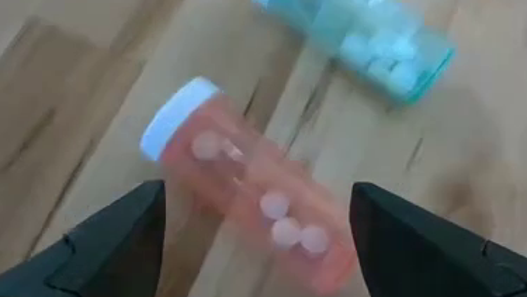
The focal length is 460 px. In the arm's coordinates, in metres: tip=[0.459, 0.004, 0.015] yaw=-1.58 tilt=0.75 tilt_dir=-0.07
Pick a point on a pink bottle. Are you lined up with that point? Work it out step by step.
Pink bottle: at (257, 206)
Where the gripper would land if it went straight down: (256, 224)
Error right in the image ≈ 0.000 m
Error up in the image ≈ 0.006 m
Image right, in the arm's axes = (cos(yaw), sin(yaw)) = (cos(-1.58), sin(-1.58)) = (-0.009, -1.000)
Image up, in the arm's axes = (-sin(yaw), cos(yaw)) = (1.000, -0.009)
Move = error right * image right + error up * image up = 0.000 * (-0.009, -1.000) + 0.006 * (1.000, -0.009) = (0.006, 0.000) m
Target = tip + move = (0.459, 0.004) + (0.006, 0.000) = (0.465, 0.004) m
Distance to move = sqrt(0.006^2 + 0.000^2) = 0.006 m
Lined up (within 0.02 m)? 0.006 < 0.02, so yes
